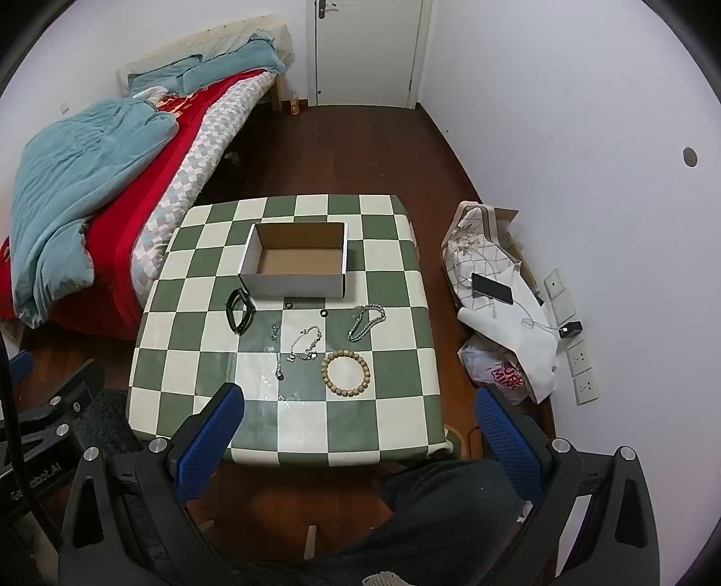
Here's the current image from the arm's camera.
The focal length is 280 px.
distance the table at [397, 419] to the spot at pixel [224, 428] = 363 millimetres.
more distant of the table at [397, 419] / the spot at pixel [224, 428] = The table at [397, 419].
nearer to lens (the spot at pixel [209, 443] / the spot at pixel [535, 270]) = The spot at pixel [209, 443].
